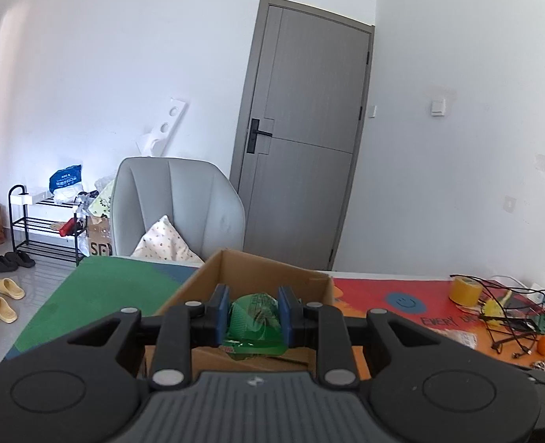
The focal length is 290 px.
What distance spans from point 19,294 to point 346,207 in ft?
7.137

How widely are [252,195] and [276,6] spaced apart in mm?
1316

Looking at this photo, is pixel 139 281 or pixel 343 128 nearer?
pixel 139 281

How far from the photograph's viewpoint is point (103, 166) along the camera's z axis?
1.665 m

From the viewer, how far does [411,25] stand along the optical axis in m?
1.279

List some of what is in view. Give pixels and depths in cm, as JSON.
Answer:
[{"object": "grey chair", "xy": [179, 206], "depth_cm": 90.2}, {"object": "open cardboard box", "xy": [258, 273], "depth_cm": 36.8}, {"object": "grey door", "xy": [306, 127], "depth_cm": 184.1}, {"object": "yellow tape roll", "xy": [464, 290], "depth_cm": 52.9}, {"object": "green snack packet", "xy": [256, 322], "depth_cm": 12.5}]

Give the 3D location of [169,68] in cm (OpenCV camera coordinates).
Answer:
(-63.3, -96.3, 157.8)

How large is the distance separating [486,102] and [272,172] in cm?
134.3

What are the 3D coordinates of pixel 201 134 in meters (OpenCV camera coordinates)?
(-0.439, -0.544, 1.733)

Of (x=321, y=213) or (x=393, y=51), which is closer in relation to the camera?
(x=393, y=51)

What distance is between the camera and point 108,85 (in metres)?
1.525

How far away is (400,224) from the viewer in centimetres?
140.4

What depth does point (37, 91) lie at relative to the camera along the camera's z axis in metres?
1.407

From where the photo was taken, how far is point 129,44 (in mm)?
1474

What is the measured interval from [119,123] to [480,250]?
201.7cm

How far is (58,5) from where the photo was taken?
1238mm

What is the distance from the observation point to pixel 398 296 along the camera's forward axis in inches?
21.55

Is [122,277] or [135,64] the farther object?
[135,64]
